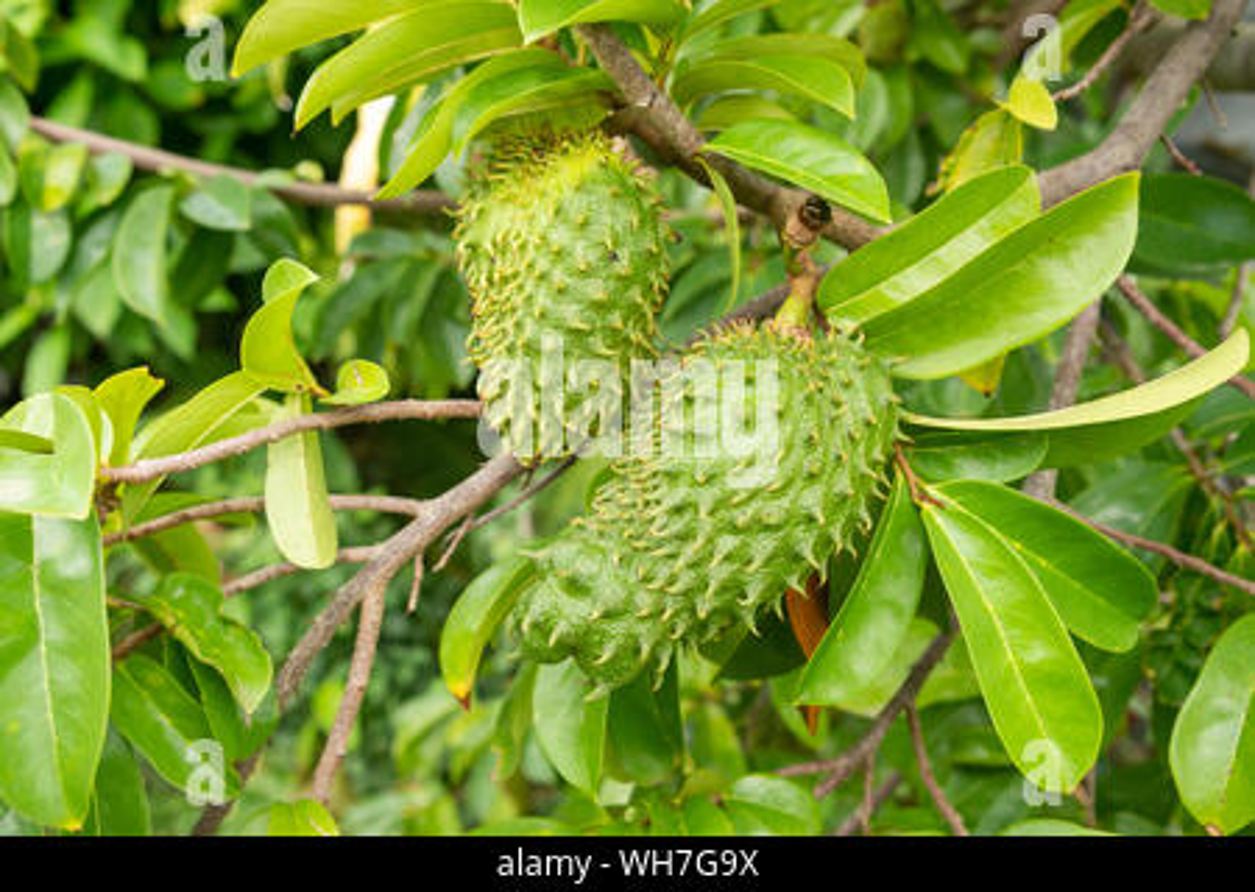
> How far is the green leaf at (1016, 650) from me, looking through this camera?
67.7 cm
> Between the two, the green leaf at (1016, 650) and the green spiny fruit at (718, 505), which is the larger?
the green spiny fruit
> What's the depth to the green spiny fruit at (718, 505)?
68.9 cm
